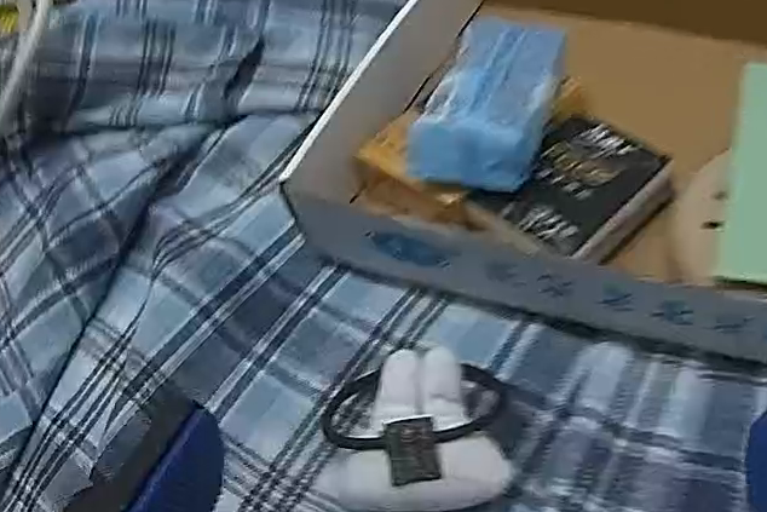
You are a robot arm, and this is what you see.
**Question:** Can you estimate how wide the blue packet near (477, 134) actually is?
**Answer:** about 4.2 centimeters

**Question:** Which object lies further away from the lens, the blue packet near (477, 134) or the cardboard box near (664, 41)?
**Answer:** the cardboard box

